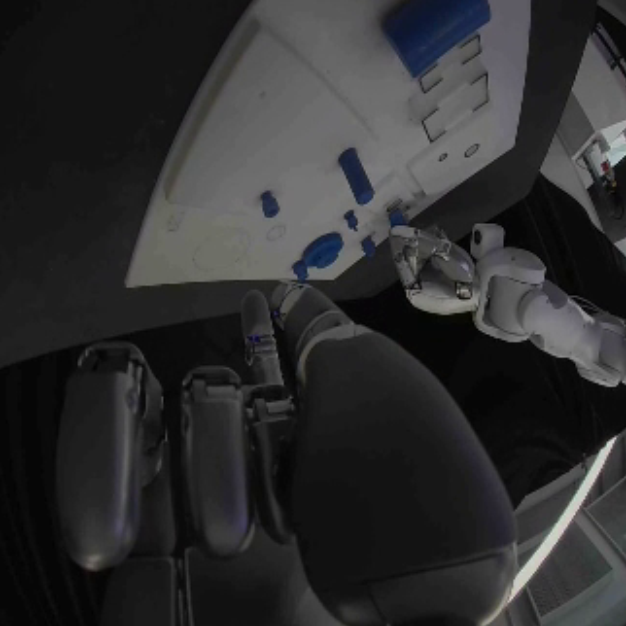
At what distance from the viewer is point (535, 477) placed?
845 mm

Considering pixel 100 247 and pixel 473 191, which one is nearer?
pixel 100 247

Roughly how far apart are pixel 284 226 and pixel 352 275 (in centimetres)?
32.9

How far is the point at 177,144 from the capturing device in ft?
0.471

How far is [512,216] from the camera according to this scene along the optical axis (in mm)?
1075

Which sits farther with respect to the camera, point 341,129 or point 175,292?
point 175,292

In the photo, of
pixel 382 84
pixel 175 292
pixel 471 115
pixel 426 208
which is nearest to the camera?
pixel 382 84

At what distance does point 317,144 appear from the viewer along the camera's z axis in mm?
184

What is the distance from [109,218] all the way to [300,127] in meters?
0.149

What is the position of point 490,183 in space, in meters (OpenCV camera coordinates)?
(0.343, -0.215, 0.427)

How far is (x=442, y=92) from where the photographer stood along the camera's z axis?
0.172 meters

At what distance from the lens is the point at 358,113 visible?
0.608 ft

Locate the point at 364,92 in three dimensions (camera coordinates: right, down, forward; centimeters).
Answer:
(3.7, -13.3, 17.1)

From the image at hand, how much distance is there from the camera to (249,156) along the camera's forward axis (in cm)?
16.5

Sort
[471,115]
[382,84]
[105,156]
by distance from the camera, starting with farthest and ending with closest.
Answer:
[471,115] → [382,84] → [105,156]

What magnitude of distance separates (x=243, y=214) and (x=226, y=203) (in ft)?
0.075

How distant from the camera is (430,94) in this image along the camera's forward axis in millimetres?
173

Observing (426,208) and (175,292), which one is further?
(426,208)

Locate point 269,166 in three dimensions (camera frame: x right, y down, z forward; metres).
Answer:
(-0.032, -0.086, 0.181)

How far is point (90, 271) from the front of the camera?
18.5cm

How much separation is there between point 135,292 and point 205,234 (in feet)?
0.331

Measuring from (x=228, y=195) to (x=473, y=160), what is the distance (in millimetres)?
326

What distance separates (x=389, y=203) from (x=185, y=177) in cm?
25.9
